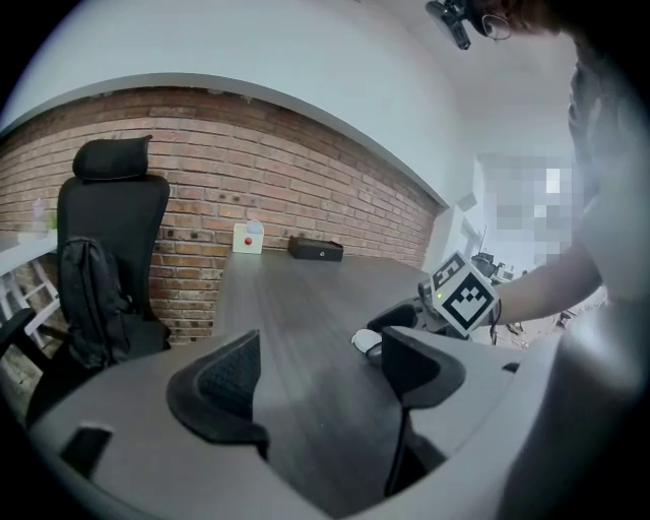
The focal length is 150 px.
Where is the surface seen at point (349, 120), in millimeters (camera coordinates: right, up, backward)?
(122, 658, -586)

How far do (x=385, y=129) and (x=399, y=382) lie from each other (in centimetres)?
106.6

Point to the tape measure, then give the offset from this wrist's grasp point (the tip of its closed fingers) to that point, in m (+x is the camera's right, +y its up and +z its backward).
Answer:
(366,339), offset (0.062, -0.087, -0.127)

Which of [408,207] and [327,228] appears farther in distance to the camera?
[408,207]

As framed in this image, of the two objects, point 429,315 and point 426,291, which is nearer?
point 429,315

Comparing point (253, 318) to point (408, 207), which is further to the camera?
point (408, 207)

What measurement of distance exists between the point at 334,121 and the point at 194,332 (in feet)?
4.263

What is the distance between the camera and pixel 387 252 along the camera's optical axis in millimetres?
1189

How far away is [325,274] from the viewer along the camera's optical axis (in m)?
0.539

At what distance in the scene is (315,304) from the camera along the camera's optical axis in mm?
338

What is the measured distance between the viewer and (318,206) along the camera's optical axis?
79.3cm

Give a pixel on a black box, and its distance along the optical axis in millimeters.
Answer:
(315, 248), 679 millimeters

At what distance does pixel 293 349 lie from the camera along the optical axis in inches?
7.90

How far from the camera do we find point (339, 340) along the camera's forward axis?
0.786ft

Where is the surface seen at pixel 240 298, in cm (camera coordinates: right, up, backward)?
(-17.5, -8.5, -29.0)

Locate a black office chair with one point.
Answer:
(134,218)

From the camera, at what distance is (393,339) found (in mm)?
73

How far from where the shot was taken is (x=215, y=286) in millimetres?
643

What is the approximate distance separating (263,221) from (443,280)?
701 millimetres

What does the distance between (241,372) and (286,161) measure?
0.787 m
